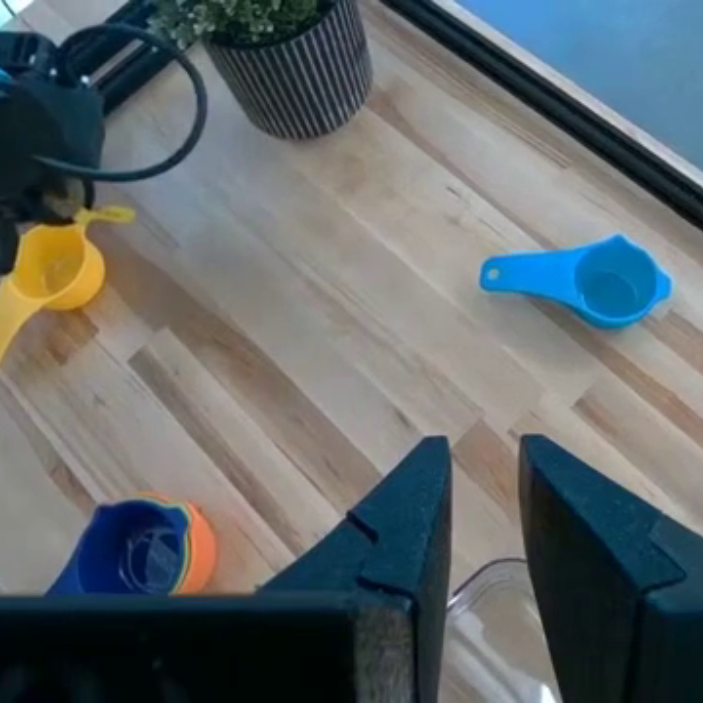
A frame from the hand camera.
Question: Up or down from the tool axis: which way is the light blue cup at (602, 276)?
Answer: down

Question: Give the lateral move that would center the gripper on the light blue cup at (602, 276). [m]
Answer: 0.121 to the right

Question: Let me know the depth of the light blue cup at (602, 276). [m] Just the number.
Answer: 0.488

